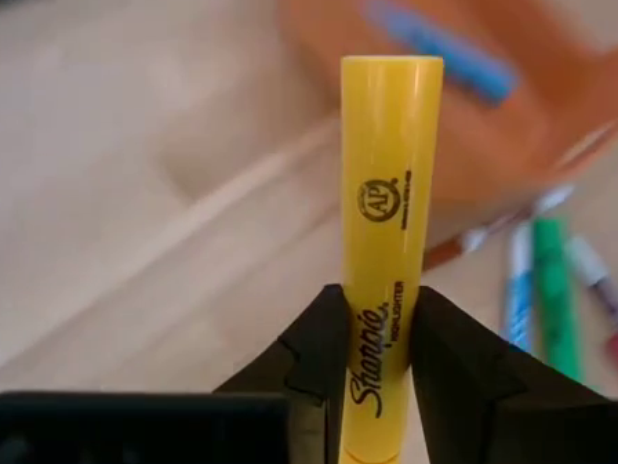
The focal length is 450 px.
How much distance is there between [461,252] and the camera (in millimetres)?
255

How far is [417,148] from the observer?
0.243ft

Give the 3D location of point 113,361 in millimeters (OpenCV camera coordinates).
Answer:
(-86, 57, 200)

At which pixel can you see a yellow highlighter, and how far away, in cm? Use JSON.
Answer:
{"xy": [389, 239], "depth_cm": 7.9}

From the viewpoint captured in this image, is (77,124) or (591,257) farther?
(591,257)

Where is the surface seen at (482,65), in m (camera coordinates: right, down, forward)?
(0.110, -0.106, 0.278)

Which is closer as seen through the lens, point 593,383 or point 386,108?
point 386,108

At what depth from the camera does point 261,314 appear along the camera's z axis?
0.729 ft

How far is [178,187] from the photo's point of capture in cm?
23.1

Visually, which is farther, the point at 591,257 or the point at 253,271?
the point at 591,257

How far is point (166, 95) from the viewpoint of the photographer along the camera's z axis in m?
0.244

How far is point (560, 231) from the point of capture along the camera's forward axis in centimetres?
26.4

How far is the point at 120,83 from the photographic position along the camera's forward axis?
0.239m

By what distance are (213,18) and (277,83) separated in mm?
55

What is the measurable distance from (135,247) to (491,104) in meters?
0.236

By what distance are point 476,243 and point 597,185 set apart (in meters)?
0.123

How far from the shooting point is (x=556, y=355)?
240 mm

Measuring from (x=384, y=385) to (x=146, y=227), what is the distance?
16.5cm
